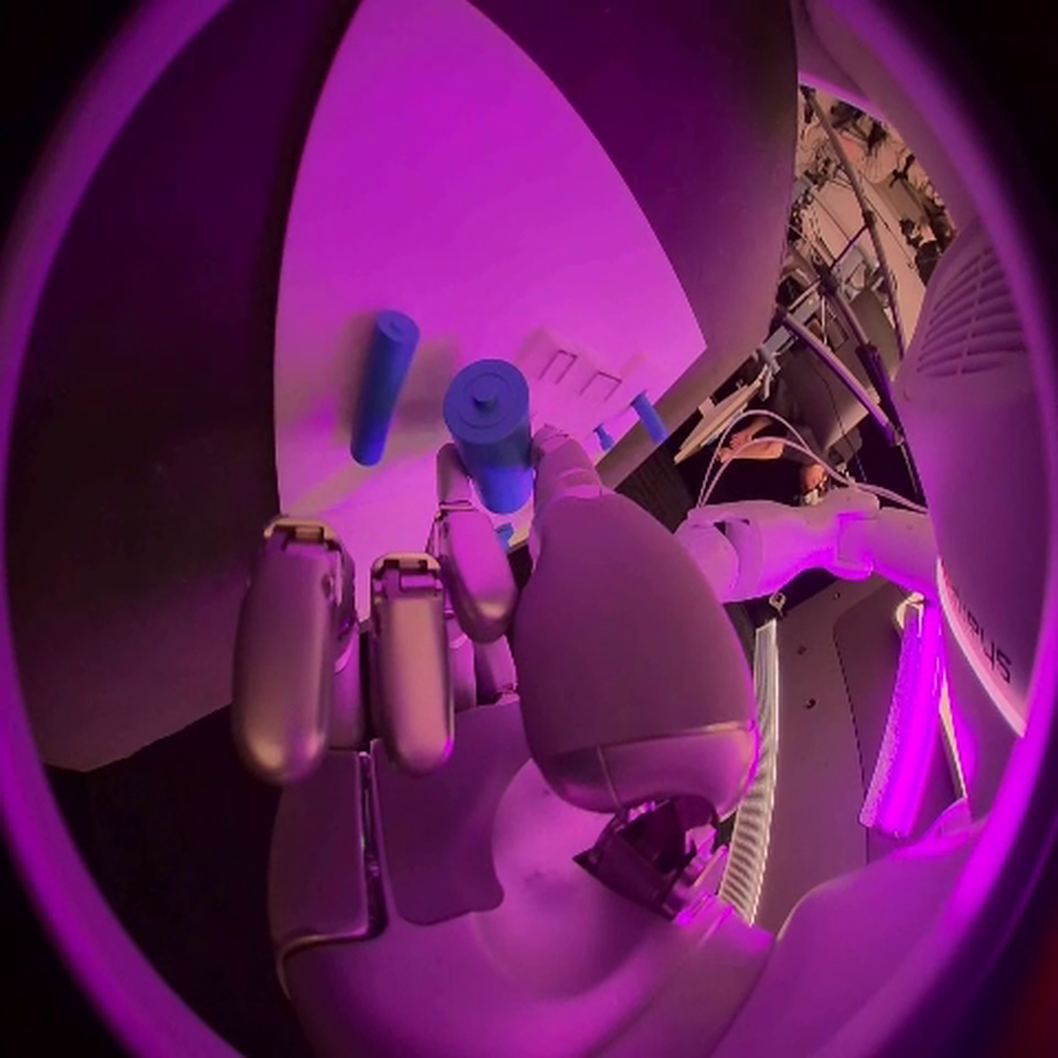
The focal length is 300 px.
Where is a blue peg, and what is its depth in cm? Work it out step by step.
Pixel: (382, 386)
Endpoints: (356, 461), (402, 313)
Size in the image = √((402 - 356)² + (461 - 313)²) = 155 px
Physical size ≈ 4.8 cm
Depth = focal length · physical size / size in the image = 300 · 4.8 / 155 = 9.3 cm
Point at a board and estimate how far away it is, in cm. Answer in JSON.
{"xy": [508, 199], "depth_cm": 7.2}
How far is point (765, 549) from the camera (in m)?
0.309
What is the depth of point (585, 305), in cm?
13.5
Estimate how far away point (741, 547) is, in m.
0.324
